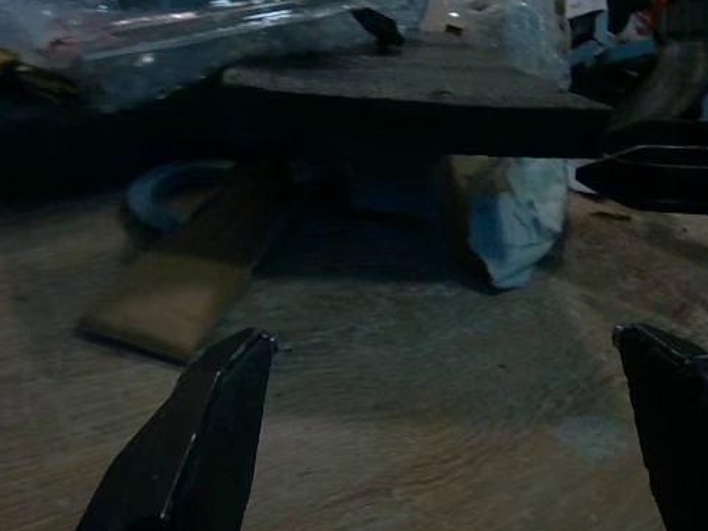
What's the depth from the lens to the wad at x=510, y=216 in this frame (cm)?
It's 24.9 cm away.
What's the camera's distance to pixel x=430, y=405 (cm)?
I'd estimate 17.4 cm.
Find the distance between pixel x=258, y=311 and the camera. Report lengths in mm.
200 mm from the camera.
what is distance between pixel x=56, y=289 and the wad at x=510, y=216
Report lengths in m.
That's roughly 0.173 m.
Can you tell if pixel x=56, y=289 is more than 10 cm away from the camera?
yes
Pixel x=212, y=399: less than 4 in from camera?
yes
